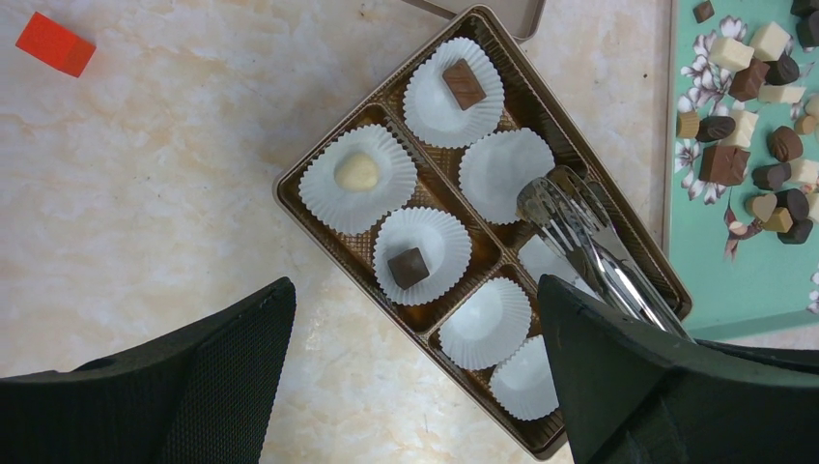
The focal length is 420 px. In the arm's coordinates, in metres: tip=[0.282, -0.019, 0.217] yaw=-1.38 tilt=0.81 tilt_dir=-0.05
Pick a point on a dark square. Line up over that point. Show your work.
Dark square: at (409, 266)
Where the gripper would land: (359, 237)
Offset right in the picture ≈ 0.041 m
Offset up in the picture ≈ -0.025 m
Picture right, in the arm's axes = (cos(yaw), sin(yaw)) = (cos(-1.38), sin(-1.38)) = (0.190, -0.982)
Picture up, in the arm's axes = (-sin(yaw), cos(yaw)) = (0.982, 0.190)
Move = offset right · picture right + offset up · picture up = 0.041 · (0.190, -0.982) + (-0.025) · (0.982, 0.190) = (-0.017, -0.045) m
Target = tip + move = (0.282, -0.019) + (-0.017, -0.045) = (0.265, -0.064) m
Length of the move = √((-0.017)² + (-0.045)²) = 0.048 m
Lined up already (within 0.02 m)? 0.048 ≥ 0.02, so no
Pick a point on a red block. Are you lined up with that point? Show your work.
Red block: at (56, 44)
Where the gripper would land: (359, 237)
Offset right in the picture ≈ -0.189 m
Offset up in the picture ≈ 0.126 m
Picture right, in the arm's axes = (cos(yaw), sin(yaw)) = (cos(-1.38), sin(-1.38)) = (0.190, -0.982)
Picture up, in the arm's axes = (-sin(yaw), cos(yaw)) = (0.982, 0.190)
Move = offset right · picture right + offset up · picture up = -0.189 · (0.190, -0.982) + 0.126 · (0.982, 0.190) = (0.088, 0.210) m
Target = tip + move = (0.282, -0.019) + (0.088, 0.210) = (0.370, 0.191) m
Length of the move = √(0.088² + 0.210²) = 0.228 m
Lined up (within 0.02 m)? 0.228 ≥ 0.02, so no
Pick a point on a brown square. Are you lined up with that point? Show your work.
Brown square: at (464, 83)
Where the gripper would land: (359, 237)
Offset right in the picture ≈ 0.085 m
Offset up in the picture ≈ 0.121 m
Picture right, in the arm's axes = (cos(yaw), sin(yaw)) = (cos(-1.38), sin(-1.38)) = (0.190, -0.982)
Picture up, in the arm's axes = (-sin(yaw), cos(yaw)) = (0.982, 0.190)
Move = offset right · picture right + offset up · picture up = 0.085 · (0.190, -0.982) + 0.121 · (0.982, 0.190) = (0.135, -0.060) m
Target = tip + move = (0.282, -0.019) + (0.135, -0.060) = (0.417, -0.079) m
Length of the move = √(0.135² + (-0.060)²) = 0.148 m
Lined up (within 0.02 m)? 0.148 ≥ 0.02, so no
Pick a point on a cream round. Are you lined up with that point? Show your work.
Cream round: at (356, 172)
Where the gripper would land: (359, 237)
Offset right in the picture ≈ 0.000 m
Offset up in the picture ≈ 0.050 m
Picture right, in the arm's axes = (cos(yaw), sin(yaw)) = (cos(-1.38), sin(-1.38)) = (0.190, -0.982)
Picture up, in the arm's axes = (-sin(yaw), cos(yaw)) = (0.982, 0.190)
Move = offset right · picture right + offset up · picture up = 0.000 · (0.190, -0.982) + 0.050 · (0.982, 0.190) = (0.049, 0.010) m
Target = tip + move = (0.282, -0.019) + (0.049, 0.010) = (0.331, -0.009) m
Length of the move = √(0.049² + 0.010²) = 0.050 m
Lined up (within 0.02 m)? 0.050 ≥ 0.02, so no
